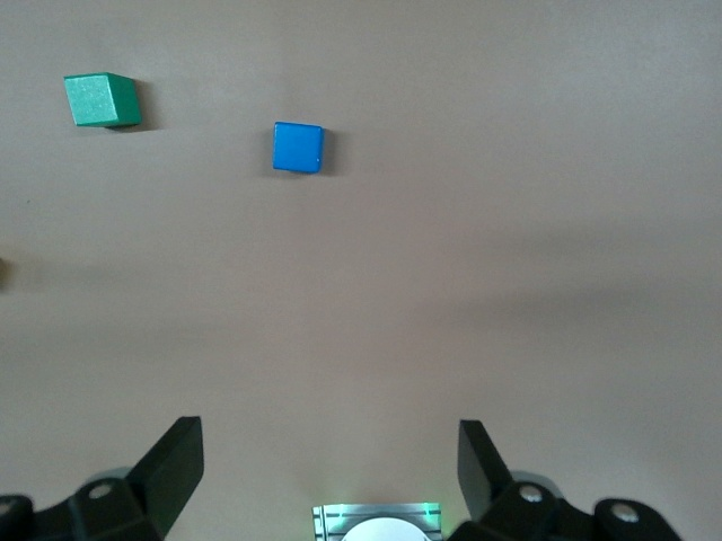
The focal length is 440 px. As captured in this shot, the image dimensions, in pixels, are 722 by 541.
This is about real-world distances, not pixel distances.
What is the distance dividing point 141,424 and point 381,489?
0.36 metres

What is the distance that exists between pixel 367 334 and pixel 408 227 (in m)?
0.15

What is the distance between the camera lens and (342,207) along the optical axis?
0.53 metres

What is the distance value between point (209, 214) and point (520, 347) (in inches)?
16.96

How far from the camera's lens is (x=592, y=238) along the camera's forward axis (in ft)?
1.74

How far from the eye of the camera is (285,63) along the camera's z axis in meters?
0.48

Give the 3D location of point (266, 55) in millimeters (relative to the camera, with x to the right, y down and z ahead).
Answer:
(-107, -240, 479)

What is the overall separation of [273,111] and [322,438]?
439mm

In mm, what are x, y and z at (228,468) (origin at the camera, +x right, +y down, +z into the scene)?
(-197, 286, 633)

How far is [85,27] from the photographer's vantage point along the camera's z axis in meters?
0.47

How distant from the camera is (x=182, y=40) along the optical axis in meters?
0.48

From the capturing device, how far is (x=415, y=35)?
0.47 m

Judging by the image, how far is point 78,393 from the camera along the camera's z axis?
60.1 cm

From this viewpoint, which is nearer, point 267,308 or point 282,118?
point 282,118

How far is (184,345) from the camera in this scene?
0.58m

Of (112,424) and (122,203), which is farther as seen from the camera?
(112,424)

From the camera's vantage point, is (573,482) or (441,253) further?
(573,482)

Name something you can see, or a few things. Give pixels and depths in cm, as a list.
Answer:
- green cube (103, 100): 45.1 cm
- blue cube (299, 148): 46.2 cm
